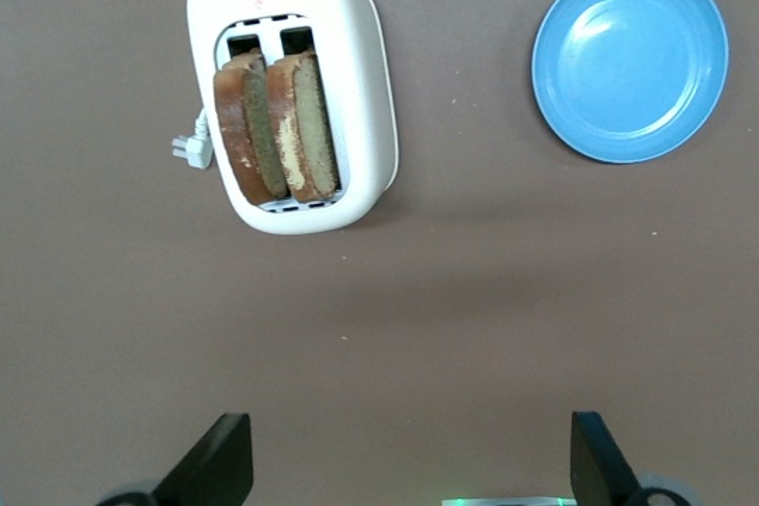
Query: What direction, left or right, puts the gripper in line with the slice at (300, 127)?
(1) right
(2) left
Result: (2)
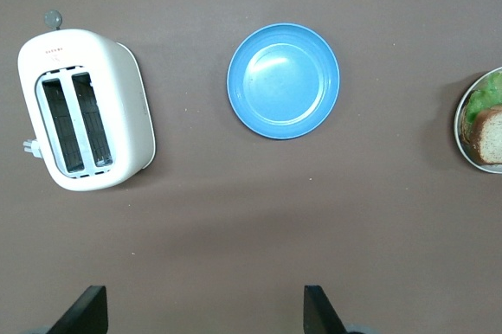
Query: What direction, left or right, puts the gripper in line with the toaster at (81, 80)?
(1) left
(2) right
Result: (1)
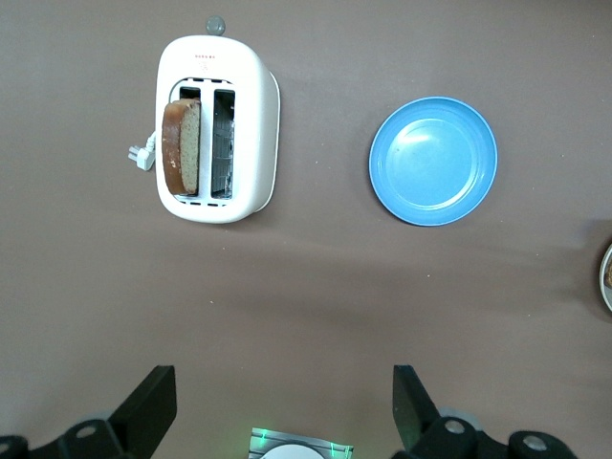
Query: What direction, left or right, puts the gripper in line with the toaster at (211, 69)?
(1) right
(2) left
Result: (2)
